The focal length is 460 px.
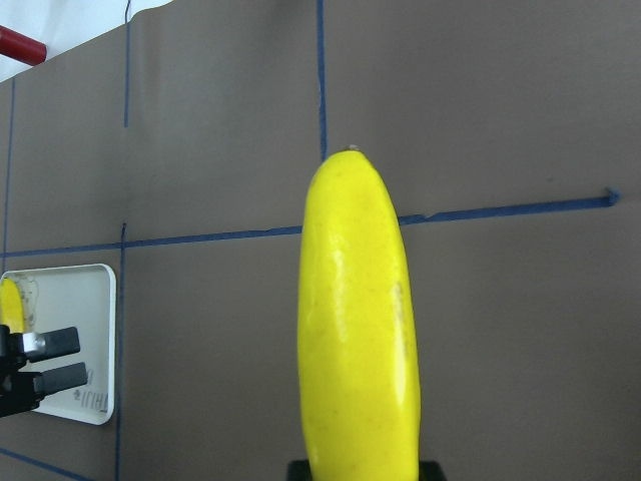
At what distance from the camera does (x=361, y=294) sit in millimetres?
142

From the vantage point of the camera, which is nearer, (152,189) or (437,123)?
(437,123)

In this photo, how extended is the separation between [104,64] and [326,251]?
87.3 cm

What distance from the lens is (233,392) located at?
2.082ft

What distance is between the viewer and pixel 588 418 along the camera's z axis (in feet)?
1.375

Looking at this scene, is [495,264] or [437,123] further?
[437,123]

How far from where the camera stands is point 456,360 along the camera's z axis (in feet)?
1.590

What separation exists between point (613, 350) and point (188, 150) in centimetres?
60.7

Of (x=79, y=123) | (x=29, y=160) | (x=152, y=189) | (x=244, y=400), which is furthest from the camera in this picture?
(x=29, y=160)

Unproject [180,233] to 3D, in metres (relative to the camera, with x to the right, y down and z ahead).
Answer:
(-0.217, -0.008, 0.715)

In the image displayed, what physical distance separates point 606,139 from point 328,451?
0.426 meters

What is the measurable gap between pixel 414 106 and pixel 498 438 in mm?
363

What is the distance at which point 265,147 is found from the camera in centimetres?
64.0

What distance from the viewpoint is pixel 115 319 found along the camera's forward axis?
77.7 centimetres

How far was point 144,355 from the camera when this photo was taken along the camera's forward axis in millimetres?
734

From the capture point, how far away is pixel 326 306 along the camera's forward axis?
0.143m

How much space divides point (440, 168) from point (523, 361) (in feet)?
0.707

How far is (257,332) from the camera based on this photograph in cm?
62.2

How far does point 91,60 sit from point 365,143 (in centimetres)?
62.5

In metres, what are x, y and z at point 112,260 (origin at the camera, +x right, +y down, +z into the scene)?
(-0.359, 0.036, 0.796)

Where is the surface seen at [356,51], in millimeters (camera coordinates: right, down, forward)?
(43, -234, 578)

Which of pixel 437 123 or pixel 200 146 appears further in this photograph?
pixel 200 146

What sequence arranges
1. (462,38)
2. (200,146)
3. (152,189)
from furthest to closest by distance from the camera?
(152,189)
(200,146)
(462,38)
